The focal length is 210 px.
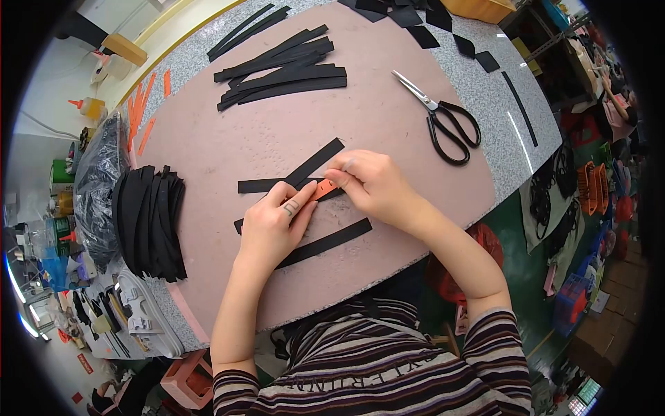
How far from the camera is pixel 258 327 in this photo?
0.346m

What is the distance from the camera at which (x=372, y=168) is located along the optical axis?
0.227 meters

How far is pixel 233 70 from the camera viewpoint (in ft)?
0.982

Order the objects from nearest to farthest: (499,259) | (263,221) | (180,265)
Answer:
1. (263,221)
2. (180,265)
3. (499,259)

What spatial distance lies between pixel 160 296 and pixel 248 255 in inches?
13.00

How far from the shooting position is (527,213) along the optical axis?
1.034 m

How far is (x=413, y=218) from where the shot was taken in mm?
244

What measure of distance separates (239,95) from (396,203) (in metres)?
0.312

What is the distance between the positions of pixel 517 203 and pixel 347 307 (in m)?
1.444

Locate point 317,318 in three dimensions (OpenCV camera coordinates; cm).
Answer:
(-2.7, 22.3, 40.4)

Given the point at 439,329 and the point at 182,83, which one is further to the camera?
the point at 439,329

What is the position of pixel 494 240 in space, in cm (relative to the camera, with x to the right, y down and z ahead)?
(94.0, 16.9, 93.9)

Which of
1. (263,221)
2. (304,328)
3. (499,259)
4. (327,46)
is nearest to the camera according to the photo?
(263,221)

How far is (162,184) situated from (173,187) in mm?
24

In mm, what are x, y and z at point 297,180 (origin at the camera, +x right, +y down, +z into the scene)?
(-51, -48, 322)

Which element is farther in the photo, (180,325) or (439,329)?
(439,329)

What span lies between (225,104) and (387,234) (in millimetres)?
358

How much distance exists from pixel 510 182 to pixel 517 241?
1264 millimetres

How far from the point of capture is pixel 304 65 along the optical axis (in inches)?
11.93

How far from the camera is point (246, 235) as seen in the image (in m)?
0.266

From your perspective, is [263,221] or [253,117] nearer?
[263,221]

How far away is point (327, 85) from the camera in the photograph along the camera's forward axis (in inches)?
12.15

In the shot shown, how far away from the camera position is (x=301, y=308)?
13.43 inches
